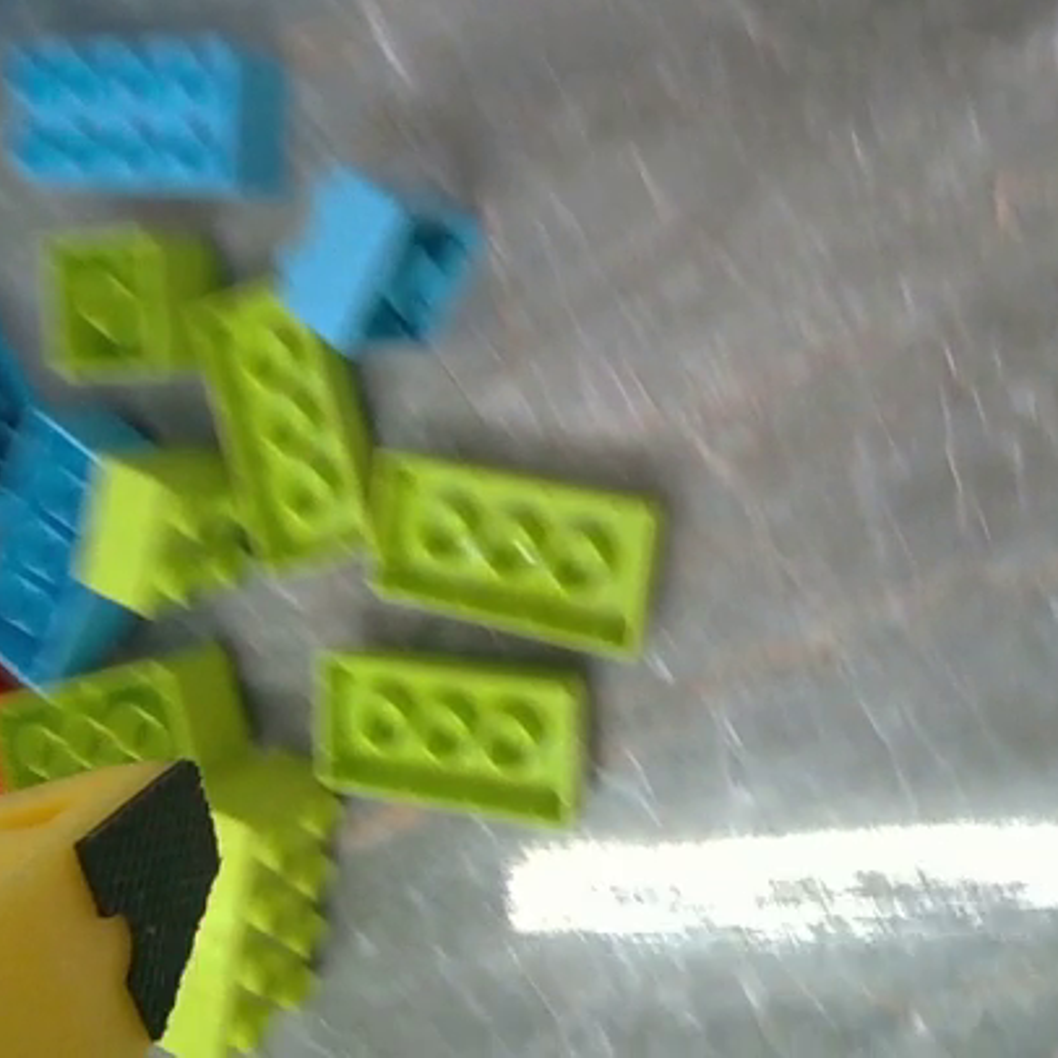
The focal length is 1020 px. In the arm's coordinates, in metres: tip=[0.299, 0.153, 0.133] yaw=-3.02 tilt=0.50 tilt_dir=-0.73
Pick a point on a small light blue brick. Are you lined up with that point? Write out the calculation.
Small light blue brick: at (379, 269)
Where the gripper would land: (879, 549)
Offset right in the picture ≈ -0.094 m
Offset up in the picture ≈ 0.057 m
Picture right, in the arm's axes = (cos(yaw), sin(yaw)) = (cos(-3.02), sin(-3.02)) = (-0.993, -0.121)
Picture up, in the arm's axes = (-sin(yaw), cos(yaw)) = (0.121, -0.993)
Move = offset right × picture right + offset up × picture up = -0.094 × (-0.993, -0.121) + 0.057 × (0.121, -0.993) = (0.100, -0.045) m
New position = tip + move = (0.299, 0.153) + (0.100, -0.045) = (0.399, 0.108) m
Distance to move = √(0.100² + (-0.045)²) = 0.110 m
Lined up (within 0.02 m)? 0.110 ≥ 0.02, so no
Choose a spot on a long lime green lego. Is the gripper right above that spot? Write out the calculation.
Long lime green lego: at (545, 561)
Where the gripper would land: (879, 549)
Offset right in the picture ≈ -0.068 m
Offset up in the picture ≈ -0.005 m
Picture right, in the arm's axes = (cos(yaw), sin(yaw)) = (cos(-3.02), sin(-3.02)) = (-0.993, -0.121)
Picture up, in the arm's axes = (-sin(yaw), cos(yaw)) = (0.121, -0.993)
Move = offset right × picture right + offset up × picture up = -0.068 × (-0.993, -0.121) + (-0.005) × (0.121, -0.993) = (0.067, 0.013) m
New position = tip + move = (0.299, 0.153) + (0.067, 0.013) = (0.366, 0.166) m
Distance to move = √(0.067² + 0.013²) = 0.068 m
Lined up (within 0.02 m)? 0.068 ≥ 0.02, so no
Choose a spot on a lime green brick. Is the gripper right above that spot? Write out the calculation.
Lime green brick: at (285, 394)
Where the gripper would land: (879, 549)
Offset right in the picture ≈ -0.134 m
Offset up in the picture ≈ 0.031 m
Picture right, in the arm's axes = (cos(yaw), sin(yaw)) = (cos(-3.02), sin(-3.02)) = (-0.993, -0.121)
Picture up, in the arm's axes = (-sin(yaw), cos(yaw)) = (0.121, -0.993)
Move = offset right × picture right + offset up × picture up = -0.134 × (-0.993, -0.121) + 0.031 × (0.121, -0.993) = (0.137, -0.015) m
New position = tip + move = (0.299, 0.153) + (0.137, -0.015) = (0.436, 0.138) m
Distance to move = √(0.137² + (-0.015)²) = 0.138 m
Lined up (within 0.02 m)? 0.138 ≥ 0.02, so no
